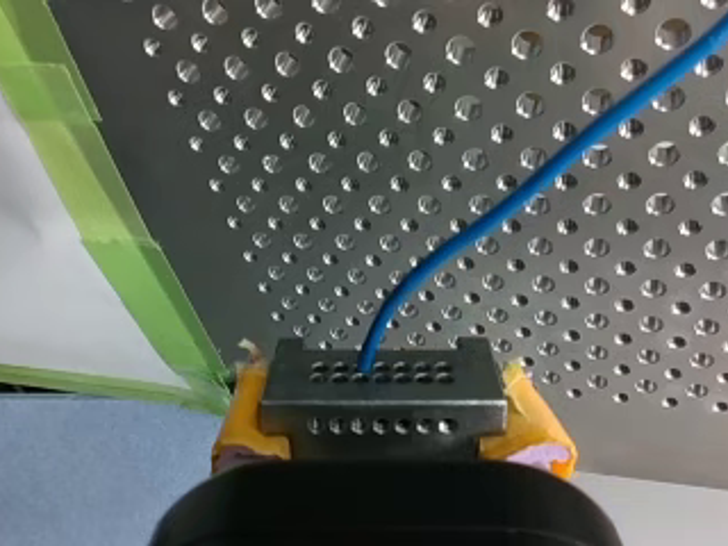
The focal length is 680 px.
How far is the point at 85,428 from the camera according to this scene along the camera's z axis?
505mm

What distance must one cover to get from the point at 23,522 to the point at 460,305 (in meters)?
0.463

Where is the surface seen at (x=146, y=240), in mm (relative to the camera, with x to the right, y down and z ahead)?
(-104, -16, 329)

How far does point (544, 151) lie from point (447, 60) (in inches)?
1.79

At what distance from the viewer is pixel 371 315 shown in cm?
32.2

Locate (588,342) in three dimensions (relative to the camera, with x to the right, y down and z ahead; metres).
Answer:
(0.096, 0.030, 0.294)

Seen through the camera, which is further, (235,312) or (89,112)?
(235,312)

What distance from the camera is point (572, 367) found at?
1.020 ft

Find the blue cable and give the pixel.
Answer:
[519, 189]

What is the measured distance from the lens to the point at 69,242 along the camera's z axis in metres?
0.349

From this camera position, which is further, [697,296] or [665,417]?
[665,417]

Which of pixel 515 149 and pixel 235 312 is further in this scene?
pixel 235 312

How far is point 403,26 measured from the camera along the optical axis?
0.216 m

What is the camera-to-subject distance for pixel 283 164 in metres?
0.271

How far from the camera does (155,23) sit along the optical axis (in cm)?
24.2

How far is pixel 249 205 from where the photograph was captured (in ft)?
0.967

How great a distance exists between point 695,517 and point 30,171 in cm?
38.1

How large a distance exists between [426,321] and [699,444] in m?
0.142
